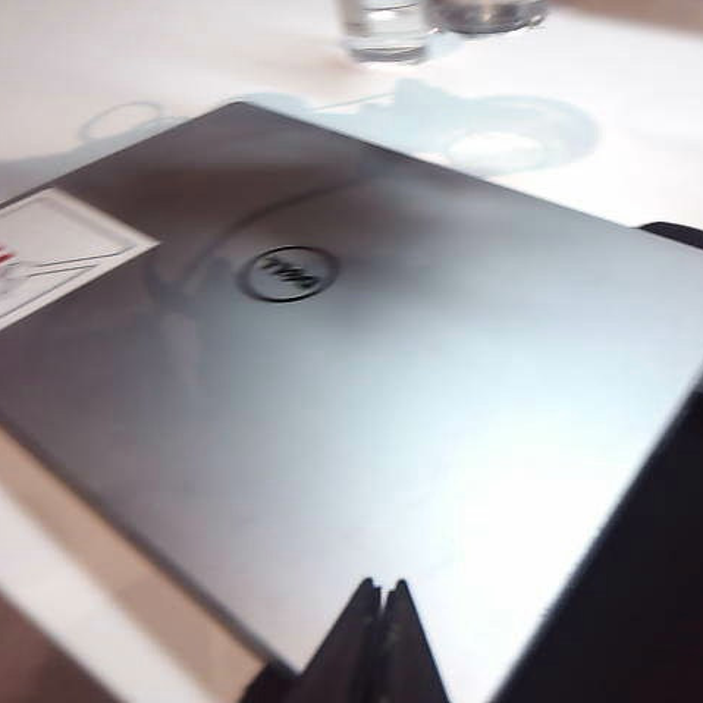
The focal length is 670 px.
### Give the along-axis distance from the fingertip plane to the laptop. Answer in mm. Tell me briefly.
Around 136 millimetres to go.

### Is the laptop right of the gripper or left of it? Answer in a sentence.
I'd say left.

